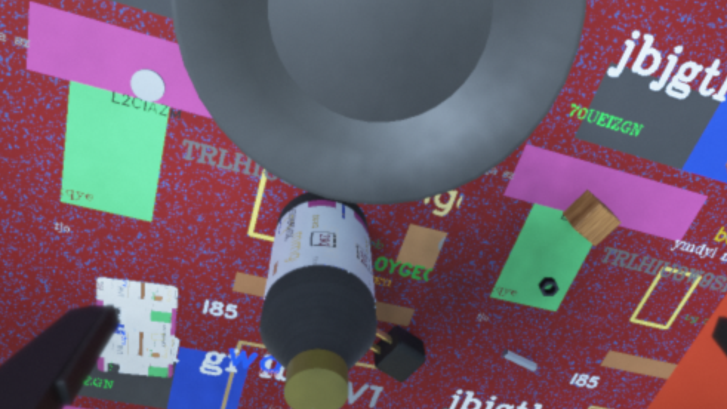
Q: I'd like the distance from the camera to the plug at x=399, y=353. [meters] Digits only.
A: 0.433
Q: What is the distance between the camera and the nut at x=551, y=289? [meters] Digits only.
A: 0.441
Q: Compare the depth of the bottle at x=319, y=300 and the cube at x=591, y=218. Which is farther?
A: cube
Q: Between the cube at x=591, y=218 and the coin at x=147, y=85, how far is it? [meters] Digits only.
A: 0.291
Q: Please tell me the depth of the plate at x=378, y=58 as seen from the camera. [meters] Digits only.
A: 0.356
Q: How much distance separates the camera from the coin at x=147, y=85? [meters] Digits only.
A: 0.360
